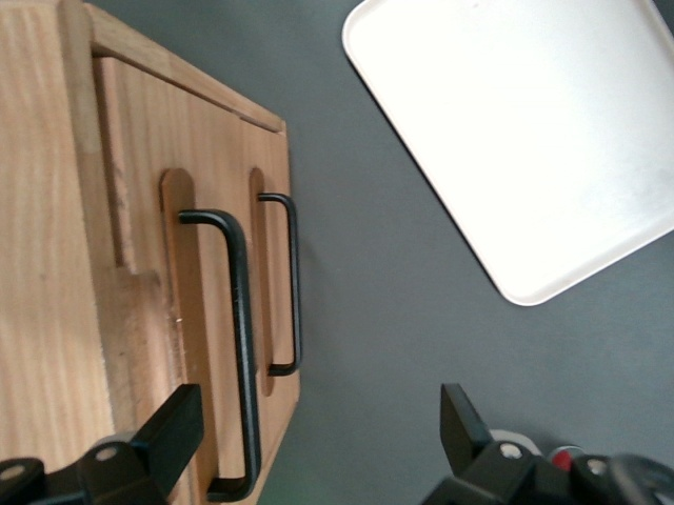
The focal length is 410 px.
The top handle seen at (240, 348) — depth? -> Roughly 21.7 centimetres.
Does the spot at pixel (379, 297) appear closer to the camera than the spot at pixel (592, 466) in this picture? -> No.
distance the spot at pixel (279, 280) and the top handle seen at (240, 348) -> Roughly 19.8 centimetres.
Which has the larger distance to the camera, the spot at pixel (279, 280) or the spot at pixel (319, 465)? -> The spot at pixel (319, 465).
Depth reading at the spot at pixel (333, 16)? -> Roughly 44.1 centimetres.
